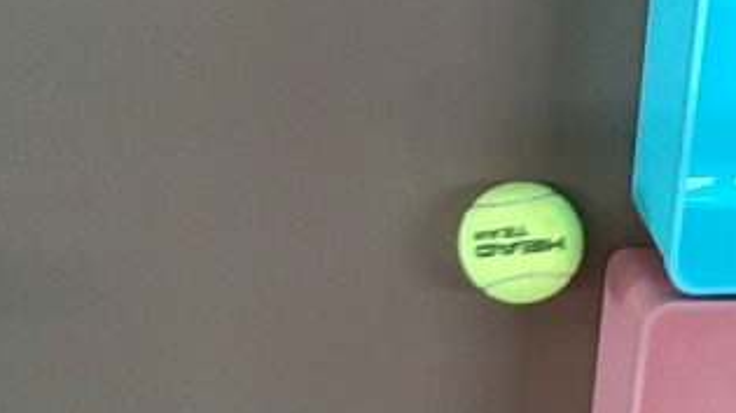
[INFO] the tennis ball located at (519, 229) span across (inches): 3
